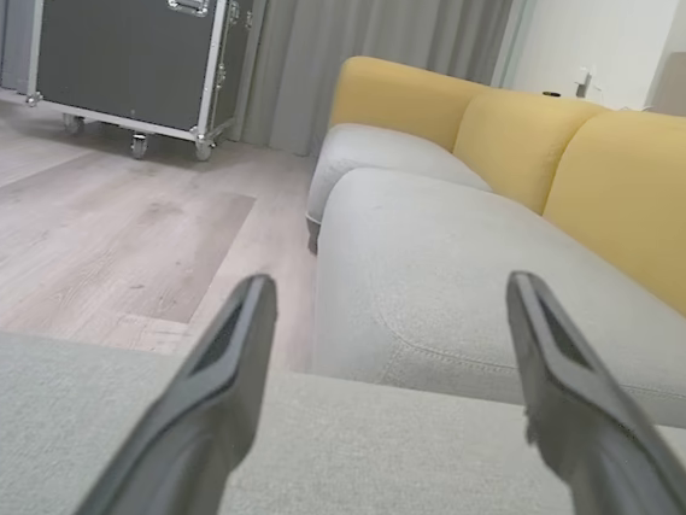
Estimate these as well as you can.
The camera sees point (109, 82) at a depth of 2454 mm.
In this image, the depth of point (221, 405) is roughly 79 mm.
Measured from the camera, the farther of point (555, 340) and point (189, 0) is point (189, 0).
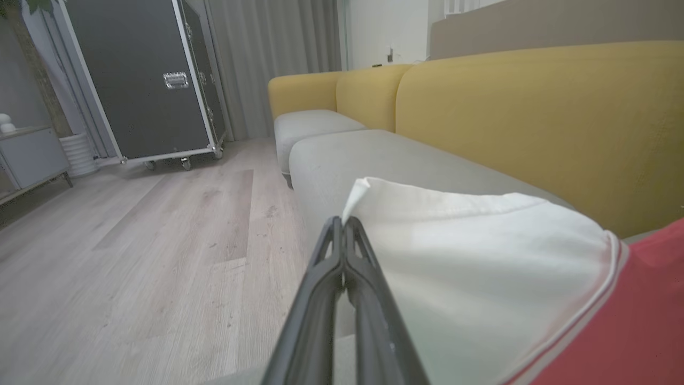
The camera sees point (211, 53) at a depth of 2773 mm.
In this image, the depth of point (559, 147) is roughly 633 mm.
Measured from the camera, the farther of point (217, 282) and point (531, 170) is point (217, 282).
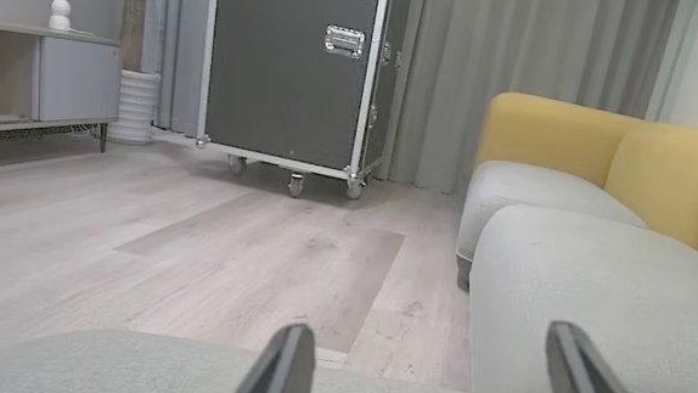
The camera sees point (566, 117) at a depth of 2715 mm.
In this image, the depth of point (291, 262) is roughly 1836 mm.
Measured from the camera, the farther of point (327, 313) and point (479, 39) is point (479, 39).
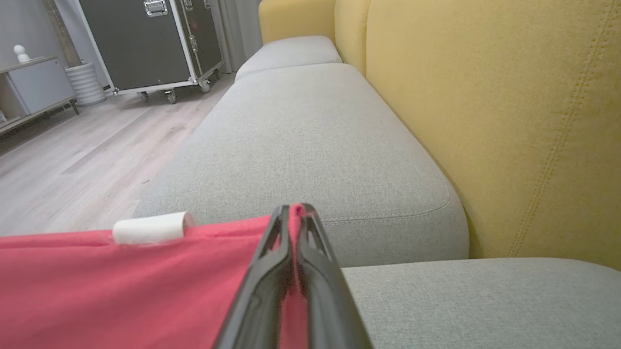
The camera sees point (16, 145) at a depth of 1903 mm.
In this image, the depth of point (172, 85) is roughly 2274 mm.
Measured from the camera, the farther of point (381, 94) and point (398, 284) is point (381, 94).
